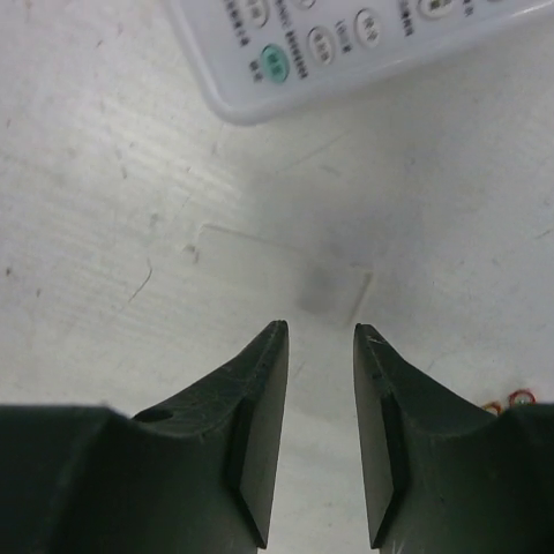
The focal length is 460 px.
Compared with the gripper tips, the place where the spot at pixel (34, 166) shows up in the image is higher.
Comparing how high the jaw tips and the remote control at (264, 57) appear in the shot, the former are lower.
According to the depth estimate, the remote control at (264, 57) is 105 millimeters from the camera.
